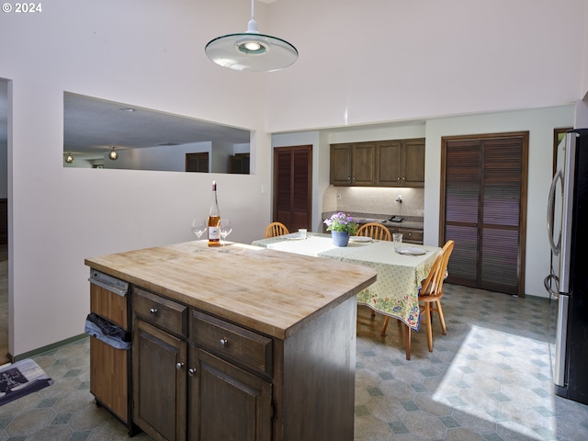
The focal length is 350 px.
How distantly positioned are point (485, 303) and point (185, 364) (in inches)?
144

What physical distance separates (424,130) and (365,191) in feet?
4.58

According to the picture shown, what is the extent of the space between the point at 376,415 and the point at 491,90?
10.7 ft

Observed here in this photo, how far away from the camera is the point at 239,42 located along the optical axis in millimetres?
1812

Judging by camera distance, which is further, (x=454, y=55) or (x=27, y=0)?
(x=454, y=55)

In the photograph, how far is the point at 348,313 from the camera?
5.26 feet

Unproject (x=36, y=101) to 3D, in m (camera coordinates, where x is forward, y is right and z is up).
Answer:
(2.65, -1.93, 0.89)

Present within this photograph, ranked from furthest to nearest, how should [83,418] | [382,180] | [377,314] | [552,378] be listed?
[382,180] → [377,314] → [552,378] → [83,418]

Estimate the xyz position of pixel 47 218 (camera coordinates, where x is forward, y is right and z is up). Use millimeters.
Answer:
(2766, -1928, 18)

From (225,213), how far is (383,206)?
110 inches

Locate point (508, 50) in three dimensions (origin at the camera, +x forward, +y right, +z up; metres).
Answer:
(3.48, 2.11, 1.67)

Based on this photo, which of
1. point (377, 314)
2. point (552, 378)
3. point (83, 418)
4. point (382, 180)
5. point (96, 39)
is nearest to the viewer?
point (83, 418)

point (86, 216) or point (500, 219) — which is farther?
point (500, 219)

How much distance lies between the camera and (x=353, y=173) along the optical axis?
586 cm

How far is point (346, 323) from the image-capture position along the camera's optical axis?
1.59 m

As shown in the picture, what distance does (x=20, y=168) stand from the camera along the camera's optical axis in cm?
258

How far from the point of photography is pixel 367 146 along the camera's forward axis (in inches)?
225

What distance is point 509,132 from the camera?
13.6 ft

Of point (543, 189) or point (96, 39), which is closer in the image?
point (96, 39)

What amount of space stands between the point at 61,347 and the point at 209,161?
608cm

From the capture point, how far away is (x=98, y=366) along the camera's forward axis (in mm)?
2000

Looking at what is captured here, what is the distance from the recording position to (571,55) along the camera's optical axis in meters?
3.22

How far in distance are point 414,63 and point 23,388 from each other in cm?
454
